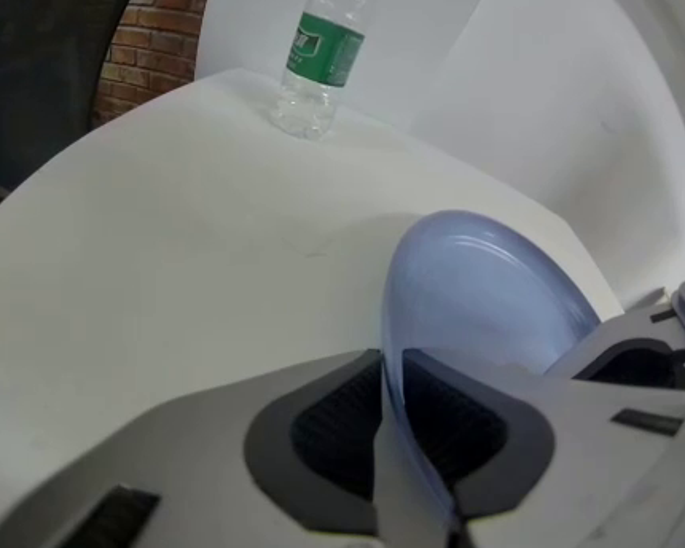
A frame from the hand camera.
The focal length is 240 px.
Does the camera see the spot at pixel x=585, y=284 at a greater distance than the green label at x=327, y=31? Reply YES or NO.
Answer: YES
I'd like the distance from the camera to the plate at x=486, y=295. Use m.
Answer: 0.178 m
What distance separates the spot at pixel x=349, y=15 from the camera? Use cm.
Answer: 13.5 cm
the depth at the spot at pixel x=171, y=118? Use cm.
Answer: 17.7 cm
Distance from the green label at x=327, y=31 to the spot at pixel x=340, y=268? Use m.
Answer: 0.198 m
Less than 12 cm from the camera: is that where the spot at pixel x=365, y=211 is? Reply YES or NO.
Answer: NO
